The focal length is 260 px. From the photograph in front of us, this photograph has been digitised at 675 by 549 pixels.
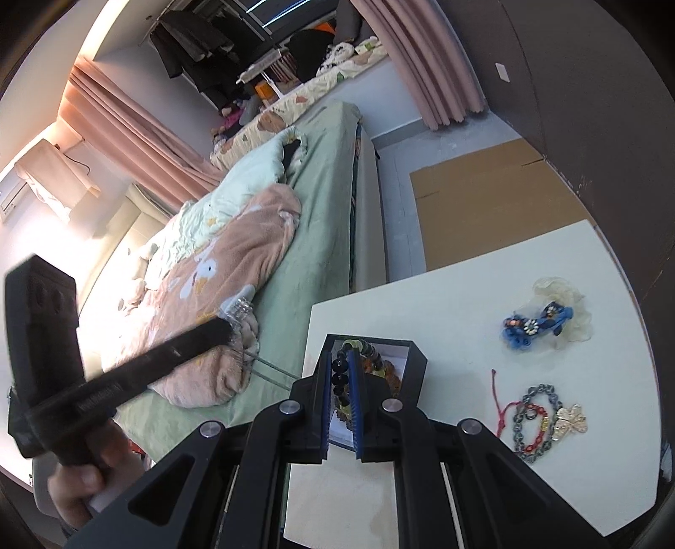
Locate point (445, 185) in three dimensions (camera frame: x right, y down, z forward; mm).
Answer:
(492, -476, 1048)

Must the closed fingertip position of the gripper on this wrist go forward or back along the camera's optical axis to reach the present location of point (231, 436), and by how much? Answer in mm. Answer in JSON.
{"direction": "back", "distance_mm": 62}

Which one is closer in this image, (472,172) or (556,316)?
(556,316)

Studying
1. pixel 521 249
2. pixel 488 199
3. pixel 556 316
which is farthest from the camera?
pixel 488 199

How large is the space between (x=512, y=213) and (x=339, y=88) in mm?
1236

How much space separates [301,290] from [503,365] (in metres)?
0.359

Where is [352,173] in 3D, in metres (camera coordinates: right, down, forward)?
(0.052, -0.414, 0.861)

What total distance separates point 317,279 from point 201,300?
0.906 feet

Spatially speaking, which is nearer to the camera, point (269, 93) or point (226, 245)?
point (226, 245)

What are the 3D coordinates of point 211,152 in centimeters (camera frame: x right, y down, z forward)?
(-108.8, -118.2, 182.3)

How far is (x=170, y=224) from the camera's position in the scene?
4.884 feet

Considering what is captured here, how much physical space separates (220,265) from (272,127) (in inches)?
55.37

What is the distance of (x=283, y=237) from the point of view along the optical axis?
23.36 inches

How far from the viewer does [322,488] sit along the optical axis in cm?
24.4

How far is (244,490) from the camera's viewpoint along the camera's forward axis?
43 mm

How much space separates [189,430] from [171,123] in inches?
87.61

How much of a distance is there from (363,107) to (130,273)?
1.793m

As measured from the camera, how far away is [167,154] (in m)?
1.486

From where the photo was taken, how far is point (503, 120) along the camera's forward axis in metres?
1.042

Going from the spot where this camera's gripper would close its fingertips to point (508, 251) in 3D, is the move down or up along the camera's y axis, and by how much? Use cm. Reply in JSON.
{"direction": "up", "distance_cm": 8.6}

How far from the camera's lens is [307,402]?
84mm

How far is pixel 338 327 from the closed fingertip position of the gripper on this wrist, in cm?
24.2

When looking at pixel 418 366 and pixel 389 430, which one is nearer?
pixel 389 430

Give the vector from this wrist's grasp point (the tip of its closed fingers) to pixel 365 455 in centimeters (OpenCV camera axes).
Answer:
(0.7, 1.3, -6.3)

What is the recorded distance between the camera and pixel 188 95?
164.8cm

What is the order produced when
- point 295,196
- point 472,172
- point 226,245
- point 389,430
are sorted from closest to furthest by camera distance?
point 389,430
point 226,245
point 295,196
point 472,172

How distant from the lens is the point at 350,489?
0.750 feet
